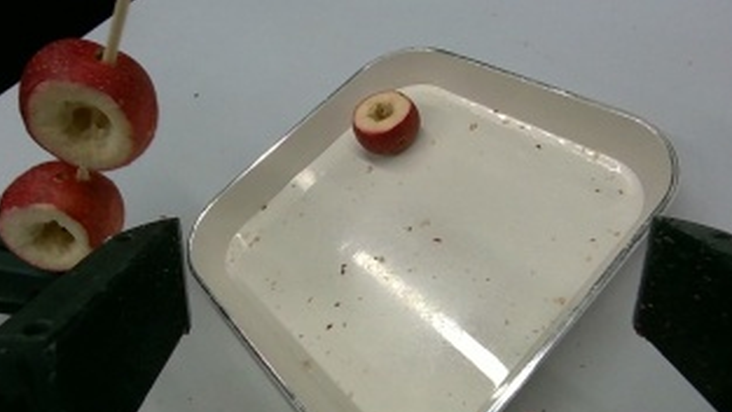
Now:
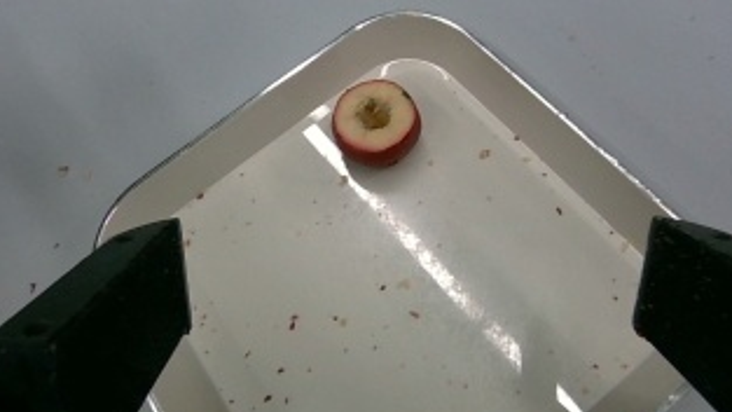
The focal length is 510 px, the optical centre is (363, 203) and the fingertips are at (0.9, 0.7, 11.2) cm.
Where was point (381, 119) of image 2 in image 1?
[387, 113]
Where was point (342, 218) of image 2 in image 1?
[371, 193]
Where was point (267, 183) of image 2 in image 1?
[313, 185]
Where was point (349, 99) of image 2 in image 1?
[363, 107]
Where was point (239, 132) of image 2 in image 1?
[287, 154]
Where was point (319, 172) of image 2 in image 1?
[351, 168]
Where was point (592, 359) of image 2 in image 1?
[589, 235]
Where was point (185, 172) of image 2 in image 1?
[248, 191]
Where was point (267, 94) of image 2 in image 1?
[306, 122]
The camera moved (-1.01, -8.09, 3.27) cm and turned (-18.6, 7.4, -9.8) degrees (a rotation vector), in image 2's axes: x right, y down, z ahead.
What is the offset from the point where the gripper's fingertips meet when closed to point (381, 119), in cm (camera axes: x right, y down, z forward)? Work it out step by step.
Same point in image 1: (387, 113)
Lens distortion: small
Corrected for the turn = (387, 113) rotated by (18.6, -7.4, 9.8) degrees = (352, -74)
Parallax in y = -74 − 119 = -193 px
Pixels from centre = -74 − 203 = -277 px
Depth = (focal length × move down − pixels from centre × move ahead) ÷ parallax = (510 × (-8.09) − (-277) × 3.27) ÷ (-193) = (-4125.9 − (-905.79)) ÷ (-193) = -3220.11 ÷ (-193) = 16.7 cm
Right of the camera = (x − centre x) × depth ÷ focal length = (381 − 363) × 16.7 ÷ 510 = 0.6 cm
Down from the camera = (y − centre y) × depth ÷ focal length = (119 − 203) × 16.7 ÷ 510 = -2.8 cm
From the fingertips = (right, down, depth) − fingertips = (0.6, -2.8, 16.7) − (0.9, 0.7, 11.2) = (-0.3, -3.5, 5.5) cm
Would the fingertips close on that exact spot? no
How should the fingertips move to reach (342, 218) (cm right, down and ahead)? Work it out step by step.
Same point in image 1: (371, 193)
Lens distortion: small
Corrected for the turn = (371, 193) rotated by (18.6, -7.4, 9.8) degrees = (320, 16)
Parallax in y = 16 − 218 = -202 px
Pixels from centre = 16 − 203 = -187 px
Depth = (focal length × move down − pixels from centre × move ahead) ÷ parallax = (510 × (-8.09) − (-187) × 3.27) ÷ (-202) = (-4125.9 − (-611.49)) ÷ (-202) = -3514.41 ÷ (-202) = 17.4 cm
Right of the camera = (x − centre x) × depth ÷ focal length = (342 − 363) × 17.4 ÷ 510 = -0.7 cm
Down from the camera = (y − centre y) × depth ÷ focal length = (218 − 203) × 17.4 ÷ 510 = 0.5 cm
From the fingertips = (right, down, depth) − fingertips = (-0.7, 0.5, 17.4) − (0.9, 0.7, 11.2) = (-1.6, -0.2, 6.2) cm
Would the fingertips close on that exact spot? no
